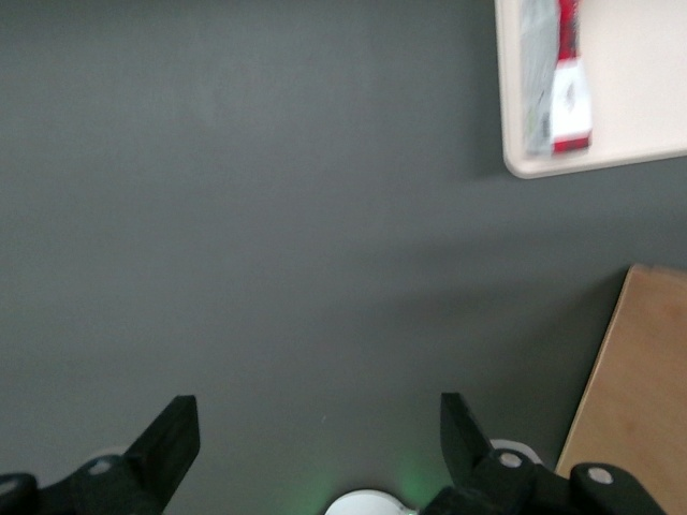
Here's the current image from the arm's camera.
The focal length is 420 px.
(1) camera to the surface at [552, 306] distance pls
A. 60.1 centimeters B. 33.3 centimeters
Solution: A.
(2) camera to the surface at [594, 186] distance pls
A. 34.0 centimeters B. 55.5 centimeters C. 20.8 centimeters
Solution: B.
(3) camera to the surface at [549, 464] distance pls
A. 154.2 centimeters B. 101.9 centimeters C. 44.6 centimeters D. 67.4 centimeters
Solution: D.
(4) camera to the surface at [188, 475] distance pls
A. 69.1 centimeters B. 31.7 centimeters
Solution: A.
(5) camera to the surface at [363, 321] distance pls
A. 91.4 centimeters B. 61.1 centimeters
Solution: B.
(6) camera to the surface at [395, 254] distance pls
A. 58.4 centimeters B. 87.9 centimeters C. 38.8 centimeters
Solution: A.
